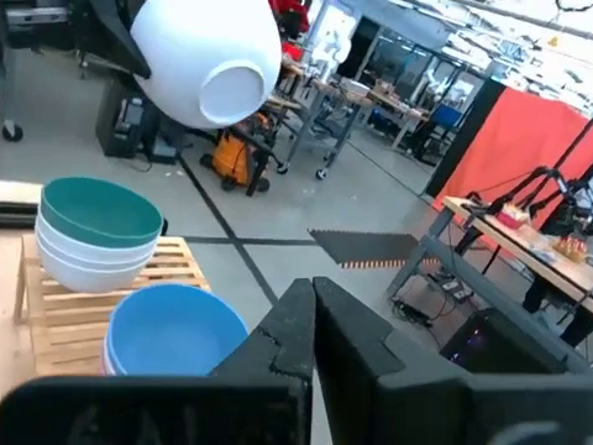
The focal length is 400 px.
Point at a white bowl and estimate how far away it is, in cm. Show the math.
Location: (79, 278)
Endpoints: (42, 262), (133, 278)
Size in pixels = sqrt((133 - 42)^2 + (278 - 262)^2) = 92 px
Physical size ≈ 10.6 cm
Distance from the camera = focal length * physical size / size in pixels = 400 * 10.6 / 92 = 46.1 cm
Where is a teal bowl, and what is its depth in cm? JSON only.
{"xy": [101, 214], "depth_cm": 56.4}
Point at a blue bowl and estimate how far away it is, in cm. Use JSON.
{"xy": [178, 329], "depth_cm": 46.1}
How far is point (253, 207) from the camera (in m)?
3.248
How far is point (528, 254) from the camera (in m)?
2.219
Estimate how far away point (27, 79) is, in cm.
363.6
